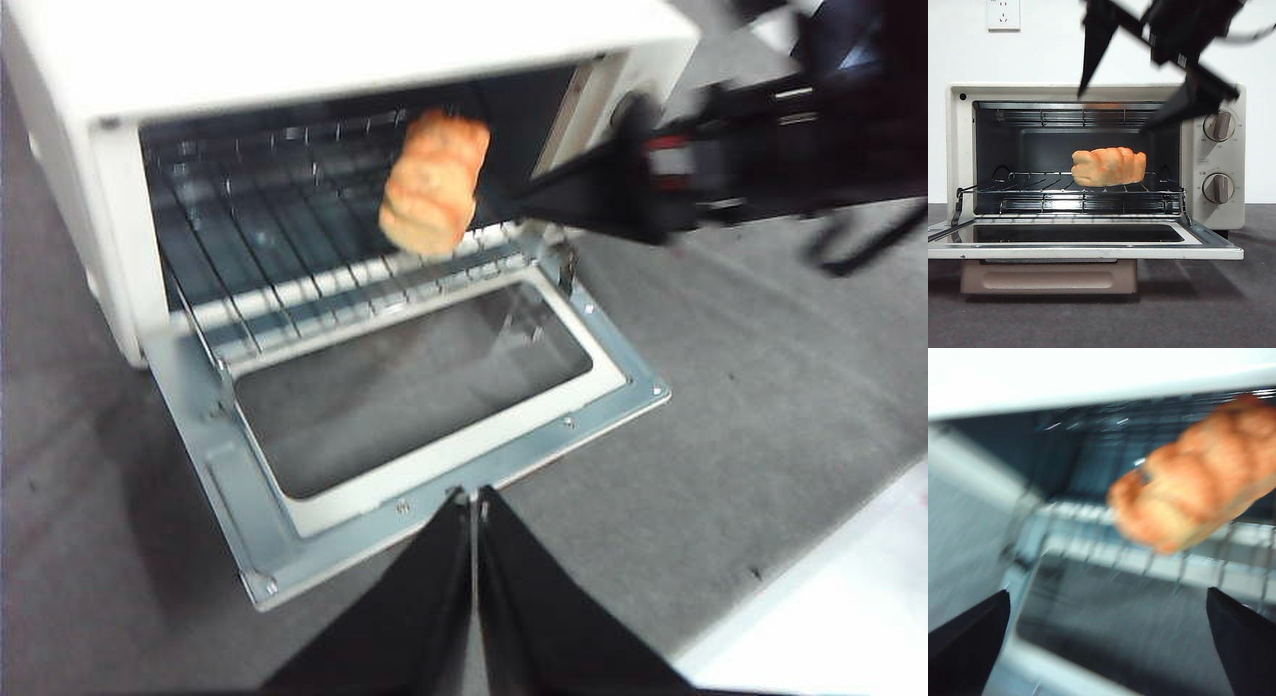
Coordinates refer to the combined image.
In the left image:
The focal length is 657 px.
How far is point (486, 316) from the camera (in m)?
0.500
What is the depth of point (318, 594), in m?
0.354
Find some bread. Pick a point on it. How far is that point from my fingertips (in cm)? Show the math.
Where the fingertips would meet: pixel (480, 506), depth ≈ 12.3 cm
Bread: pixel (433, 183), depth ≈ 38.9 cm
Forward = object depth - fingertip depth = 38.9 - 12.3 = 26.6 cm
Right of the fingertips ≈ -2.6 cm
Down from the fingertips ≈ -12.7 cm
Distance = sqrt(forward^2 + right^2 + down^2) = sqrt(26.6^2 + (-2.6)^2 + (-12.7)^2) = 29.6 cm
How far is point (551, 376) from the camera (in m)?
0.484
